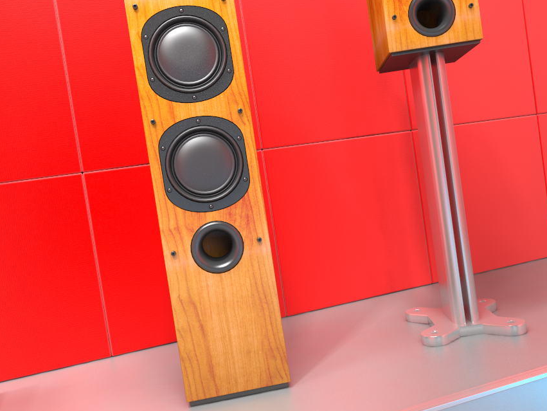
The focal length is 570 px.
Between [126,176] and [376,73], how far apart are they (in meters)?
0.83

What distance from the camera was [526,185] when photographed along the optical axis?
1.94 meters

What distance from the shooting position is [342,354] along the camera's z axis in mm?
1278

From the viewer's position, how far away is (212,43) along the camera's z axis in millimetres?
1084

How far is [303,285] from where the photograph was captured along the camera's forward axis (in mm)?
1707

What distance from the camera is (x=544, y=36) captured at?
195 centimetres

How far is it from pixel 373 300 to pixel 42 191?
989 mm

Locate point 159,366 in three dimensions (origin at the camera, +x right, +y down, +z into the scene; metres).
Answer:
(-0.28, 0.39, 1.40)

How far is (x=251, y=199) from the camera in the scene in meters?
1.10

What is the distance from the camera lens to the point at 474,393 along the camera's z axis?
0.96 m

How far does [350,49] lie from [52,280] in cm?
108

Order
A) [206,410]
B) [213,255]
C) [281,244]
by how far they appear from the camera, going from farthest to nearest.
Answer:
[281,244]
[213,255]
[206,410]

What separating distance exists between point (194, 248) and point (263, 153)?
25.1 inches

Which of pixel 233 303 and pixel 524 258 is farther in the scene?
pixel 524 258

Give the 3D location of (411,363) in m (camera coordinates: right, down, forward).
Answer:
(0.28, 0.32, 1.15)

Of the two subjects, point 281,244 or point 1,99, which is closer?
point 1,99

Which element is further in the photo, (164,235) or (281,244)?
(281,244)

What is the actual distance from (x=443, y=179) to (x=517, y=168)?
804 millimetres

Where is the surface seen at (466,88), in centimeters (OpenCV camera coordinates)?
(64, -39, 187)

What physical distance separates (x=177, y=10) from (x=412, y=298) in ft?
3.51

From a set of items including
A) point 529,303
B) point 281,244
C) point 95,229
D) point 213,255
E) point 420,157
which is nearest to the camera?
point 213,255

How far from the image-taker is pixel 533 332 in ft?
4.00

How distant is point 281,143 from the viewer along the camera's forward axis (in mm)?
1685
